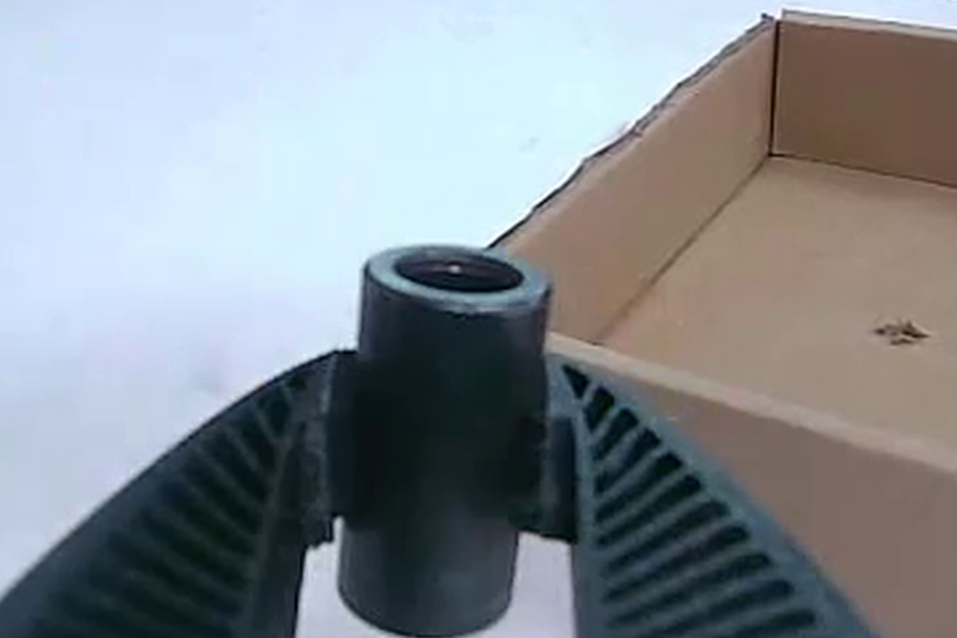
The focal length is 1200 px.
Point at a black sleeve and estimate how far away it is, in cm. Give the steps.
Location: (447, 431)
Edge pixels: (440, 245), (455, 635)
Span in pixels = √((455 − 440)² + (635 − 245)²) = 390 px
True span ≈ 4.1 cm
Depth = focal length × true span / span in pixels = 1200 × 4.1 / 390 = 12.6 cm
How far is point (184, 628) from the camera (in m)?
0.09
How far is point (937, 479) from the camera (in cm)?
17.3
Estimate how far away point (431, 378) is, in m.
0.12
